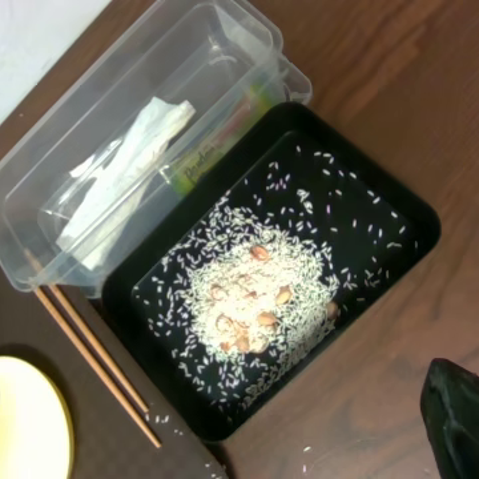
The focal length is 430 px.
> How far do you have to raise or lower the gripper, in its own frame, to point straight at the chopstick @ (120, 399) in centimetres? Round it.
down 26 cm
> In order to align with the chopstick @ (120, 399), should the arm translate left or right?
left
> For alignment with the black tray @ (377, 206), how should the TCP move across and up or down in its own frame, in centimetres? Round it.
right 15 cm / down 6 cm
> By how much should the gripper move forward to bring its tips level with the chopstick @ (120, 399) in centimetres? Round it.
25 cm
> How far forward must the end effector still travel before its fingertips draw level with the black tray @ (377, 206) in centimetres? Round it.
29 cm
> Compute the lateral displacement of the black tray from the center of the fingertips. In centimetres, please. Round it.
right 15 cm
